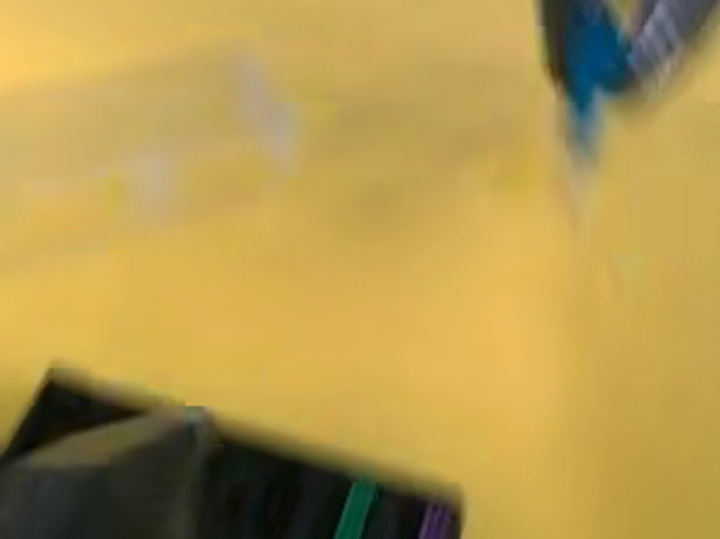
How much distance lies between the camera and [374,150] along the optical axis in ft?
0.983

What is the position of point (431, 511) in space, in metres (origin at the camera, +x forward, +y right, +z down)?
(0.190, 0.015, 0.050)

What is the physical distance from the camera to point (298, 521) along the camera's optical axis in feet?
0.605

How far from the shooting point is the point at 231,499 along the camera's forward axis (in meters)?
0.186

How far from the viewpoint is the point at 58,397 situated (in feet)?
0.662

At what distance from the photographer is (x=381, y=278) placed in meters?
0.265

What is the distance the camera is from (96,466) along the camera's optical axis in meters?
0.076

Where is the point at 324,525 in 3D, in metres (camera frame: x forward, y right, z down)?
(0.184, -0.007, 0.051)

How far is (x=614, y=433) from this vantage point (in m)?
0.241

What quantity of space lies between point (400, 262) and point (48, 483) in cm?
20.1

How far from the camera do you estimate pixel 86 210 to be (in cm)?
26.2

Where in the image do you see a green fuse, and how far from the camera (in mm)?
(350, 530), 184 mm

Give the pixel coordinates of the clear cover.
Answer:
[105,150]
